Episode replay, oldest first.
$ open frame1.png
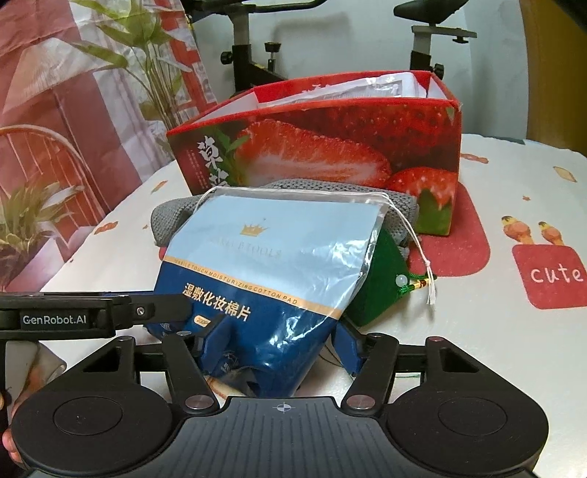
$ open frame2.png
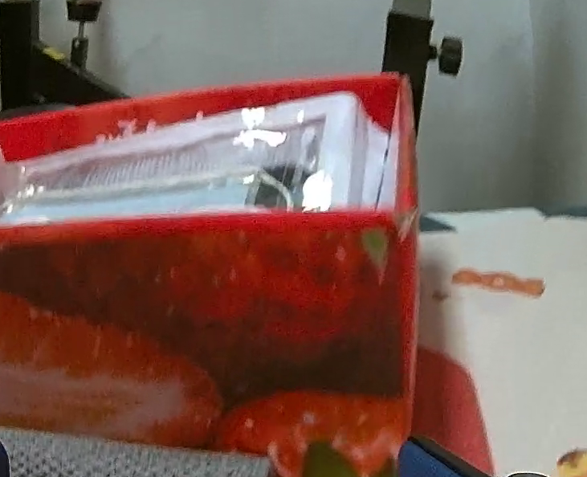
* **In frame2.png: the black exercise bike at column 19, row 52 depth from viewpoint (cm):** 83.1
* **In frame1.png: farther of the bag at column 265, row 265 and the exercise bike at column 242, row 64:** exercise bike
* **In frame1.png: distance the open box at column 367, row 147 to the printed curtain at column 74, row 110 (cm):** 55.6
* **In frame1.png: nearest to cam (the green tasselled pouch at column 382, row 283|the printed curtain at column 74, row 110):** green tasselled pouch
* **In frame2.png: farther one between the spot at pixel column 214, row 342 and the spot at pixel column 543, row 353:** spot at pixel column 543, row 353
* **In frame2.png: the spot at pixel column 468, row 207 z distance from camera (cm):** 114.8
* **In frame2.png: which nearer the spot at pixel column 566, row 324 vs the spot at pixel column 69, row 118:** spot at pixel column 566, row 324
